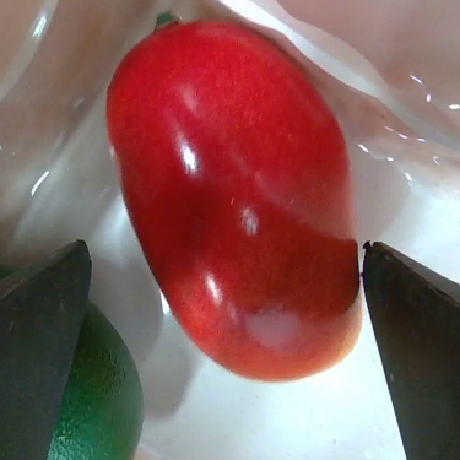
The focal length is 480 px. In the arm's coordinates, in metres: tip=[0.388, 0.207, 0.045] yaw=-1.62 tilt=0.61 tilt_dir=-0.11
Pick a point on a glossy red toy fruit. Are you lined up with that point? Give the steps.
Glossy red toy fruit: at (237, 248)
Going straight down, the gripper lands at: (224, 248)
Gap right in the picture ~ 0.003 m
Gap up in the picture ~ 0.007 m
Picture right, in the arm's axes = (cos(yaw), sin(yaw)) = (cos(-1.62), sin(-1.62)) = (-0.049, -0.999)
Picture up, in the arm's axes = (-sin(yaw), cos(yaw)) = (0.999, -0.049)
Move = gap right * picture right + gap up * picture up = 0.003 * (-0.049, -0.999) + 0.007 * (0.999, -0.049) = (0.007, -0.003) m
Target = tip + move = (0.388, 0.207) + (0.007, -0.003) = (0.395, 0.204) m
Length of the move = sqrt(0.007**2 + (-0.003)**2) = 0.008 m
Lined up (within 0.02 m)? 0.008 < 0.02, so yes
